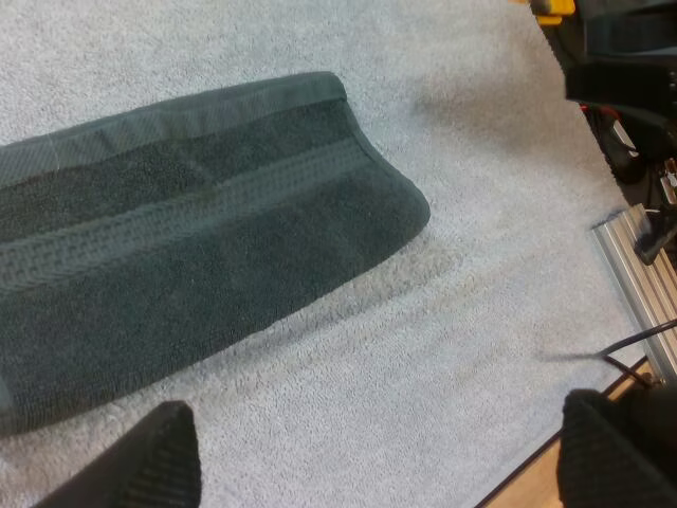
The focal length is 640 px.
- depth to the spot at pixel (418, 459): 40.4 centimeters
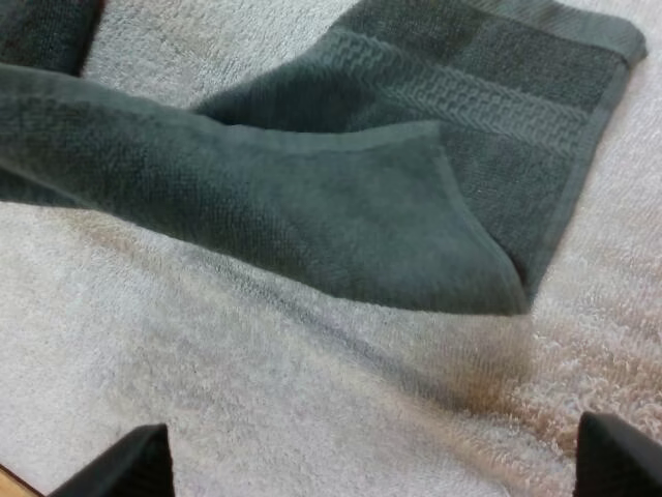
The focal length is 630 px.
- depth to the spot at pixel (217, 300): 34.7 centimeters
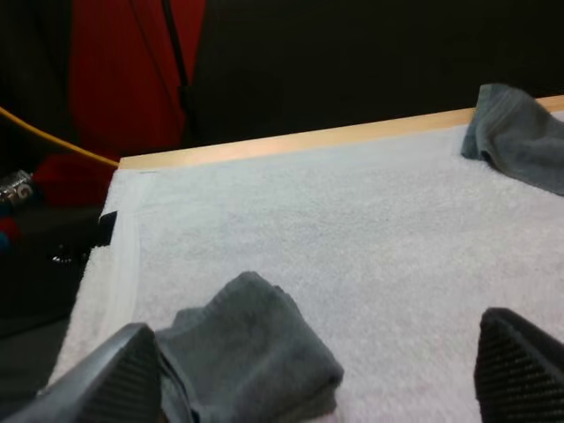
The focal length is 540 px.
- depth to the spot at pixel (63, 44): 116.6 centimeters
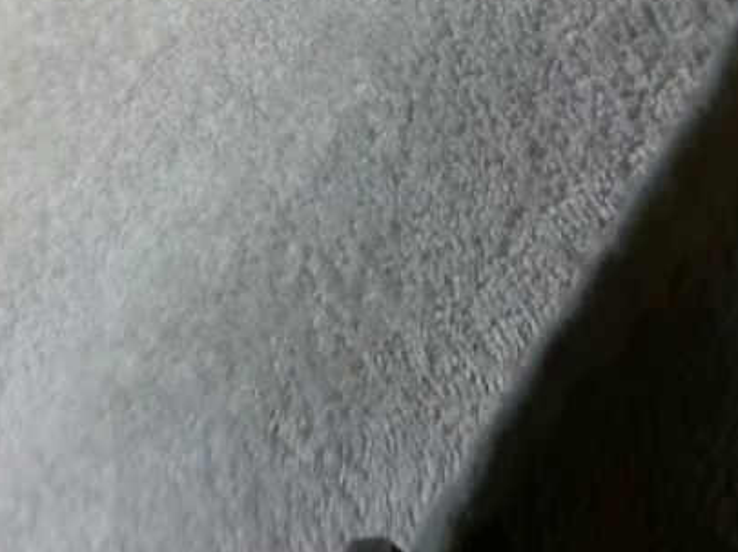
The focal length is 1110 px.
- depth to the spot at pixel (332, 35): 26.5 centimeters
